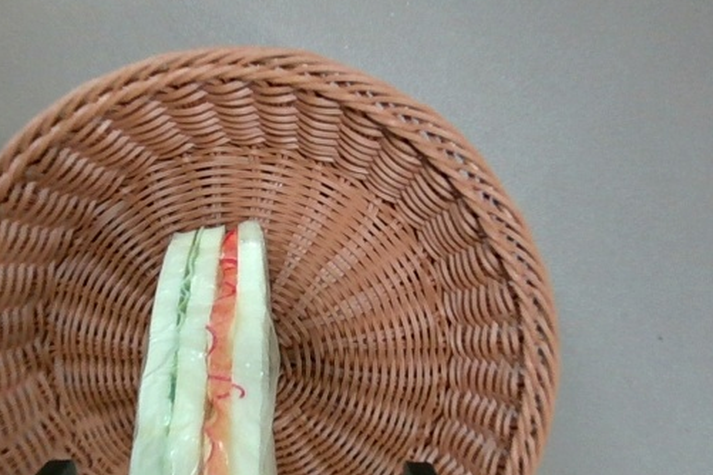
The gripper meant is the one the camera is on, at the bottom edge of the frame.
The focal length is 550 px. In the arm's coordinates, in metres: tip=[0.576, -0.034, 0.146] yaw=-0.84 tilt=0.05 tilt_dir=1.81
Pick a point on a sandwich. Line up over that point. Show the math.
Sandwich: at (208, 414)
Spot straight below the gripper: (260, 406)
Offset right in the picture ≈ -0.020 m
Offset up in the picture ≈ -0.001 m
Picture right, in the arm's axes = (cos(yaw), sin(yaw)) = (cos(-0.84), sin(-0.84)) = (0.667, -0.745)
Picture up, in the arm's axes = (-sin(yaw), cos(yaw)) = (0.745, 0.667)
Move = offset right × picture right + offset up × picture up = -0.020 × (0.667, -0.745) + (-0.001) × (0.745, 0.667) = (-0.014, 0.014) m
Goal = tip + move = (0.576, -0.034) + (-0.014, 0.014) = (0.562, -0.020) m
Distance to move = √((-0.014)² + 0.014²) = 0.01980 m
Lined up already (within 0.02 m)? 0.01980 < 0.02, so yes
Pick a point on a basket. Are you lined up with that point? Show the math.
Basket: at (423, 299)
Spot straight below the gripper: (260, 406)
Offset right in the picture ≈ 0.078 m
Offset up in the picture ≈ 0.030 m
Picture right, in the arm's axes = (cos(yaw), sin(yaw)) = (cos(-0.84), sin(-0.84)) = (0.667, -0.745)
Picture up, in the arm's axes = (-sin(yaw), cos(yaw)) = (0.745, 0.667)
Move = offset right × picture right + offset up × picture up = 0.078 × (0.667, -0.745) + 0.030 × (0.745, 0.667) = (0.074, -0.038) m
Goal = tip + move = (0.576, -0.034) + (0.074, -0.038) = (0.650, -0.072) m
Distance to move = √(0.074² + (-0.038)²) = 0.083 m
Lined up (within 0.02 m)? 0.083 ≥ 0.02, so no
